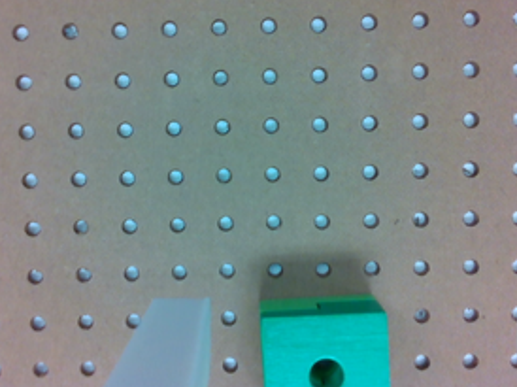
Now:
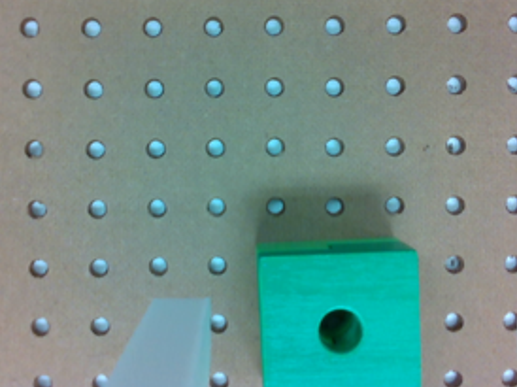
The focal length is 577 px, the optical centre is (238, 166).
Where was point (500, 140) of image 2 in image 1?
[458, 215]
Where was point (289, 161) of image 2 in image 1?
[285, 233]
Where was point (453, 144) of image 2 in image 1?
[419, 218]
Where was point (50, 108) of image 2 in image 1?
[92, 194]
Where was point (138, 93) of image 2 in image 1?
[163, 180]
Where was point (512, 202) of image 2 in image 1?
[468, 265]
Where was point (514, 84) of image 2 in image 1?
[468, 167]
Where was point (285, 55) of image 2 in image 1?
[281, 149]
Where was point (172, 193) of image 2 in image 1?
[191, 260]
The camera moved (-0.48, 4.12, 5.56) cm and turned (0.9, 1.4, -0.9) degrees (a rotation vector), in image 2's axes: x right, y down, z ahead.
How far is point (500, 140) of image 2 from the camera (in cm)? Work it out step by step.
Same point in image 1: (458, 215)
Lens distortion: small
With the camera's turn undone = (458, 215) rotated by (-0.9, -1.4, 0.9) degrees = (441, 227)
Parallax in y = 227 − 140 = 87 px
Pixels from centre = 227 − 166 = 61 px
Depth = (focal length × move down − pixels from centre × move ahead) ÷ parallax = (577 × 4.12 − 61 × 5.56) ÷ 87 = (2377.24 − 339.16) ÷ 87 = 2038.08 ÷ 87 = 23.4 cm
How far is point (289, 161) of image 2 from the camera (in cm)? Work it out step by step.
Same point in image 1: (285, 233)
Lens distortion: small
With the camera's turn undone = (285, 233) rotated by (-0.9, -1.4, 0.9) degrees = (270, 243)
Parallax in y = 243 − 161 = 82 px
Pixels from centre = 243 − 166 = 77 px
Depth = (focal length × move down − pixels from centre × move ahead) ÷ parallax = (577 × 4.12 − 77 × 5.56) ÷ 82 = (2377.24 − 428.12) ÷ 82 = 1949.12 ÷ 82 = 23.8 cm
